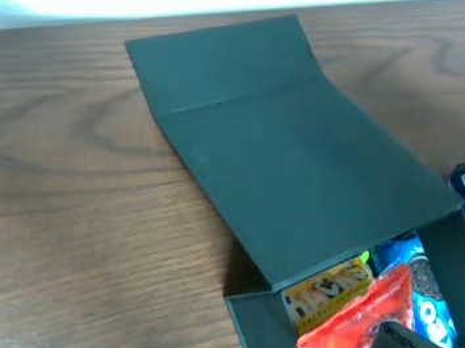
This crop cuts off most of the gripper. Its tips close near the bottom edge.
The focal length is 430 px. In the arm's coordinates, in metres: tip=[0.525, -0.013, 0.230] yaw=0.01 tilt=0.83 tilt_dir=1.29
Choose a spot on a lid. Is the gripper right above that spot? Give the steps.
Lid: pixel (318, 187)
Going straight down, the gripper lands at: (70, 336)
Error right in the image ≈ 0.178 m
Error up in the image ≈ 0.116 m
Image right, in the arm's axes = (cos(yaw), sin(yaw)) = (cos(0.01), sin(0.01)) = (1.000, 0.010)
Image up, in the arm's axes = (-sin(yaw), cos(yaw)) = (-0.010, 1.000)
Move = error right * image right + error up * image up = 0.178 * (1.000, 0.010) + 0.116 * (-0.010, 1.000) = (0.177, 0.118) m
New position = tip + move = (0.525, -0.013) + (0.177, 0.118) = (0.702, 0.105) m
Distance to move = sqrt(0.177^2 + 0.118^2) = 0.213 m
Lined up (within 0.02 m)? 0.213 >= 0.02, so no
